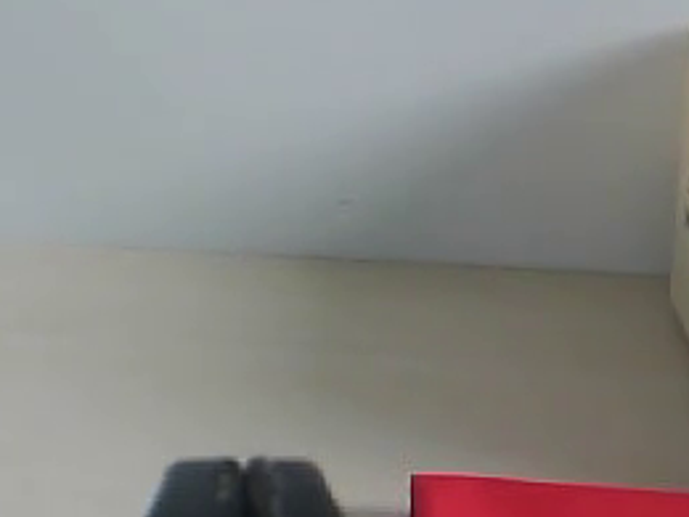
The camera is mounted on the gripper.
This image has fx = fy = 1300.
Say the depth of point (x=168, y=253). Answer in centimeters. 68.0
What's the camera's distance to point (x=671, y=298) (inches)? 25.9
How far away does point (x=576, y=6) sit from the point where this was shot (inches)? 24.4
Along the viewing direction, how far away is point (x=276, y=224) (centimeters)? 67.5
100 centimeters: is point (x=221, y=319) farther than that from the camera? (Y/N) N.
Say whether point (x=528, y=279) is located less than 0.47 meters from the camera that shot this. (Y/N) N.
